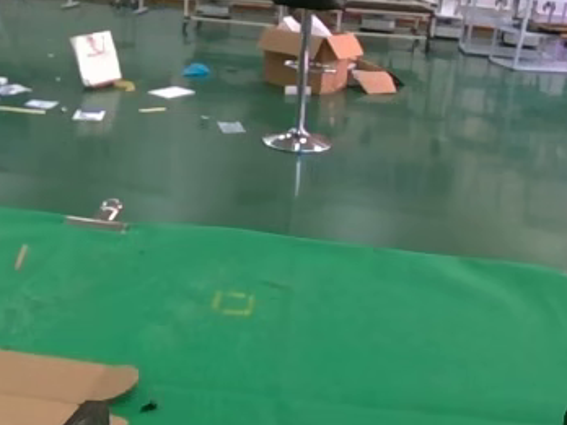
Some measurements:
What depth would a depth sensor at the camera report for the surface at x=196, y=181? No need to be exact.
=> 10 ft.
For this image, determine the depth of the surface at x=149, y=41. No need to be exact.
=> 18 ft.
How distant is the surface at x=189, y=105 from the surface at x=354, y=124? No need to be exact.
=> 3 ft.
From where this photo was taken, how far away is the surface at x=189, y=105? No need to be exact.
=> 13 ft.
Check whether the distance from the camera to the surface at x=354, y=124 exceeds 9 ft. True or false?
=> True.
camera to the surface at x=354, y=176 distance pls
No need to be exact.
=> 11 ft.
